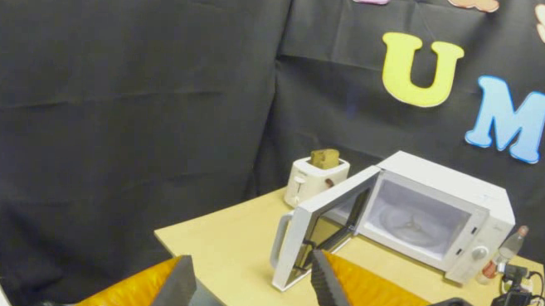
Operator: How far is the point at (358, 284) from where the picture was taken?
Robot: 4.1 inches
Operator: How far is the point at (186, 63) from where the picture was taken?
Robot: 35.3 inches
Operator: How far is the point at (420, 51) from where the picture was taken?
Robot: 36.6 inches
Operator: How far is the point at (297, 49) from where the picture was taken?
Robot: 48.3 inches
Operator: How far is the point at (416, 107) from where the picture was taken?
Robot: 38.8 inches
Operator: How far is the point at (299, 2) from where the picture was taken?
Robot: 46.1 inches
